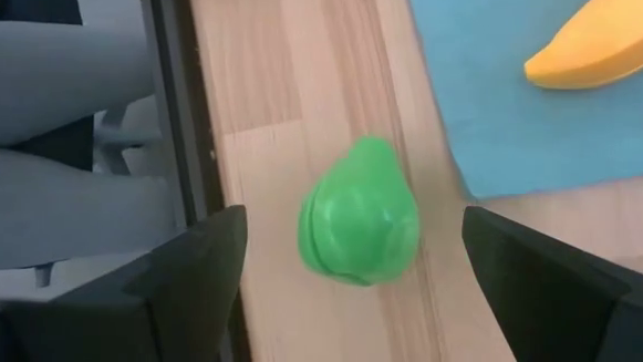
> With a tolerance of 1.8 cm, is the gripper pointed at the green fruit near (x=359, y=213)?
yes
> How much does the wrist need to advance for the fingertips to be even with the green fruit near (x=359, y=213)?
1.9 cm
